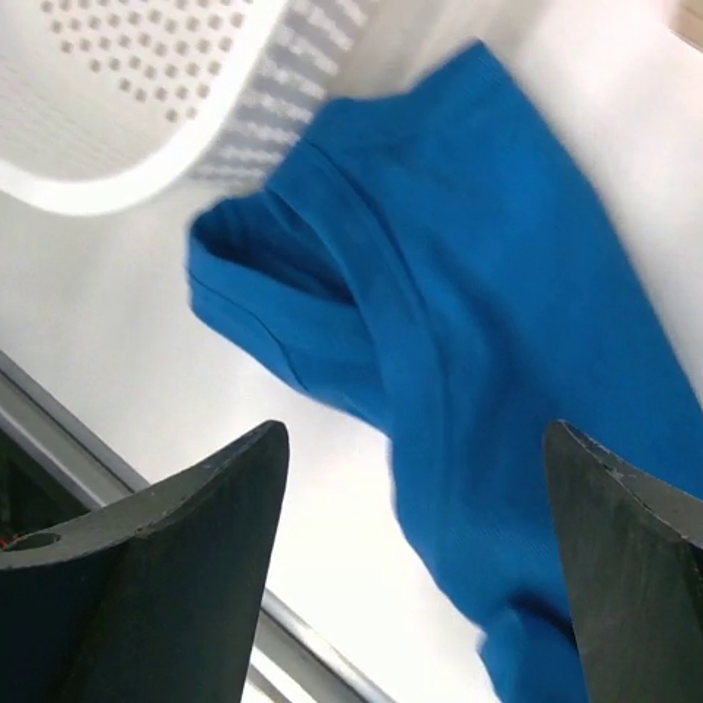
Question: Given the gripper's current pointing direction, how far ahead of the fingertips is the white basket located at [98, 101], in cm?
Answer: 20.3

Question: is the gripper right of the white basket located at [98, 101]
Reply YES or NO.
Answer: YES

